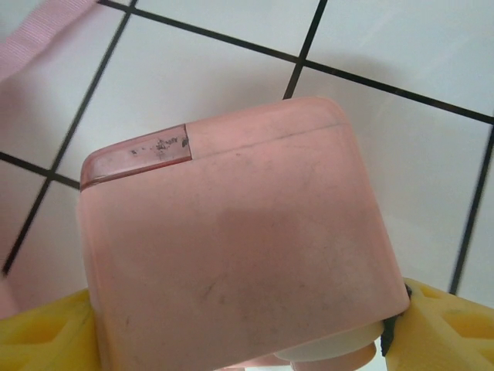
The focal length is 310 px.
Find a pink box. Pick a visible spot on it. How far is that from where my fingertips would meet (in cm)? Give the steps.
Where the fingertips would meet: at (253, 301), depth ≈ 9.3 cm
Pink box: at (231, 233), depth ≈ 7.5 cm
Forward = object depth - fingertip depth = 7.5 - 9.3 = -1.8 cm
Right of the fingertips ≈ -0.6 cm
Down from the fingertips ≈ -2.4 cm
Distance = √(forward² + right² + down²) = √((-1.8)² + (-0.6)² + (-2.4)²) = 3.1 cm
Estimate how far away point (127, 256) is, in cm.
7.4
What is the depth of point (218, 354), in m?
0.069
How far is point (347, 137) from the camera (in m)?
0.081
